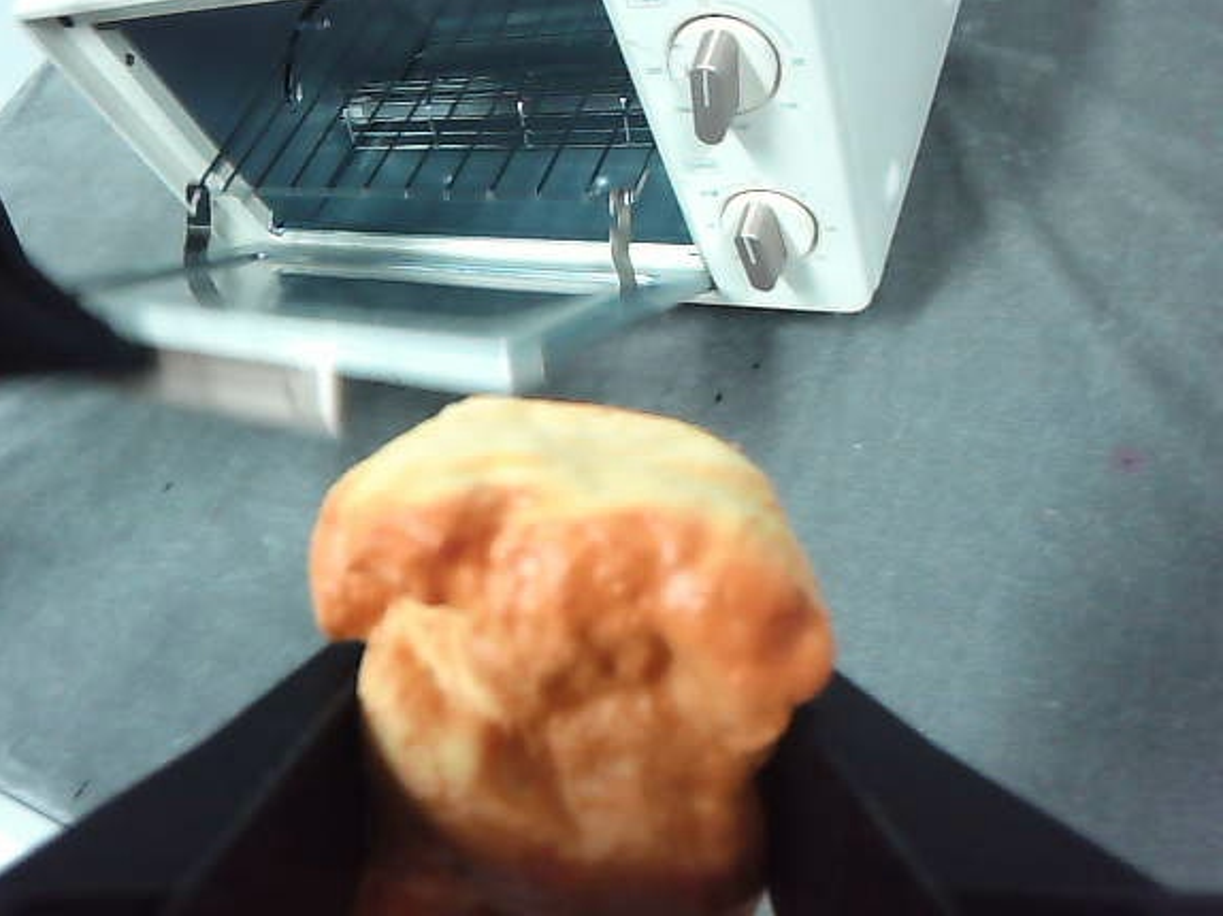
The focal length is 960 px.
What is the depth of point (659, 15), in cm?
30.2
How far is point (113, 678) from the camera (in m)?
0.46
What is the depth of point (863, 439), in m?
0.39
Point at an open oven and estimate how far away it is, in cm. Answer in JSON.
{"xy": [840, 22], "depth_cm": 30.0}
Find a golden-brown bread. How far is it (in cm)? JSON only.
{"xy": [563, 620], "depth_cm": 8.1}
